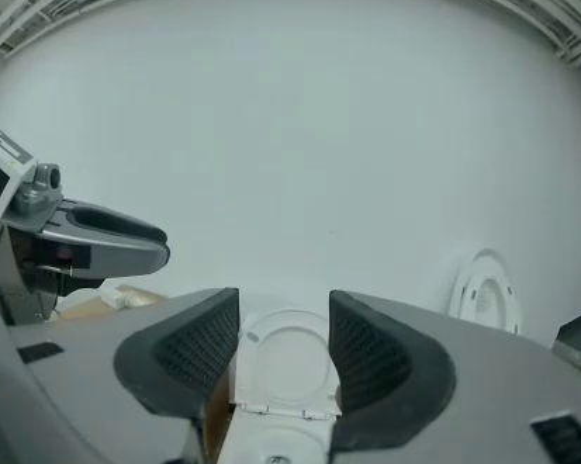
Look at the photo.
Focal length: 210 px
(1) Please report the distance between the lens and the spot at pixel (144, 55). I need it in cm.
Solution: 82.8 centimeters.
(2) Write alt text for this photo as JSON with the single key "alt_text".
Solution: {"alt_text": "View between two dark-padded gripper fingers toward a white toilet, with a plain pale wall behind and another white oval seat to the right."}
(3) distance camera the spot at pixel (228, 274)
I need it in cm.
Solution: 89.5 centimeters.
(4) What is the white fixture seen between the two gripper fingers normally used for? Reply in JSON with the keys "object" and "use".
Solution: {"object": "toilet", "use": "sitting on to relieve oneself and flushing away the waste"}
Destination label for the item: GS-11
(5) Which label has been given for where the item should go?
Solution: The item should go to GS-11.
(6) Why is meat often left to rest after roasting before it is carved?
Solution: Resting helps the meat hold on to its juices, so less liquid runs out when it is cut.
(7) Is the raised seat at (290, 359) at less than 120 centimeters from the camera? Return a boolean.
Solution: True
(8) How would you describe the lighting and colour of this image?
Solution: The lighting is soft and rather dim, with a cool, slightly greenish tint.
